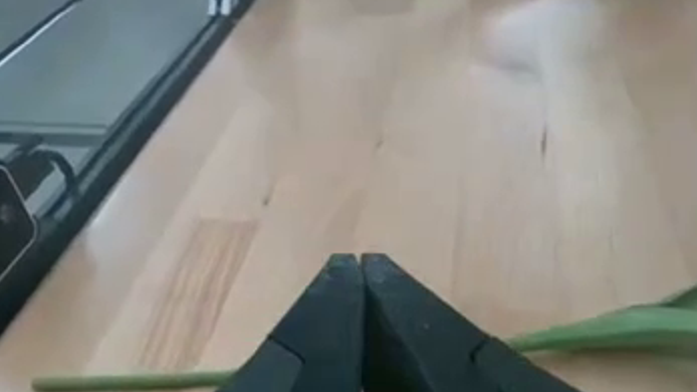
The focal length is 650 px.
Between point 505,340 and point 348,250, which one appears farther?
point 348,250

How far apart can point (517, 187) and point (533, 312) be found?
0.082 metres

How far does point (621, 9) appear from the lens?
0.486m

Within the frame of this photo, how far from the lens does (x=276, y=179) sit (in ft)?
1.127

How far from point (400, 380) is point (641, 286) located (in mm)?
221

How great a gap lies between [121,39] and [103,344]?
2.478 meters

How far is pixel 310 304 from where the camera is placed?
0.083 meters

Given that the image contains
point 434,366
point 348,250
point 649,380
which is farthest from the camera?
point 348,250

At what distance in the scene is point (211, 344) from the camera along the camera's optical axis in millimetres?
258

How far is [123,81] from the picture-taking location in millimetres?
2207

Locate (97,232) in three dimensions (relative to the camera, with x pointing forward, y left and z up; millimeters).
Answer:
(320, 127, -18)

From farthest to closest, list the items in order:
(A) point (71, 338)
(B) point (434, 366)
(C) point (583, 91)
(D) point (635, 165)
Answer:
(C) point (583, 91), (D) point (635, 165), (A) point (71, 338), (B) point (434, 366)

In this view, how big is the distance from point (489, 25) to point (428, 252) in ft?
0.815

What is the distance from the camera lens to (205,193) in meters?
0.338

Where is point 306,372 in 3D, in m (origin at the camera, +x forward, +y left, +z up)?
(0.066, 0.004, -0.018)

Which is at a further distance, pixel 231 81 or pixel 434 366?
pixel 231 81

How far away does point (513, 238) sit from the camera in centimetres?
29.7

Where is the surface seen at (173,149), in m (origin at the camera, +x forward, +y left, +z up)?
(0.375, 0.103, 0.027)

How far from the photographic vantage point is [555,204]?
0.314m

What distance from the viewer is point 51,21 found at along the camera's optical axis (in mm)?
2554

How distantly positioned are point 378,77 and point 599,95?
135mm

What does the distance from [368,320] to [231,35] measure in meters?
0.453

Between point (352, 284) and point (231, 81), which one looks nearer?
point (352, 284)
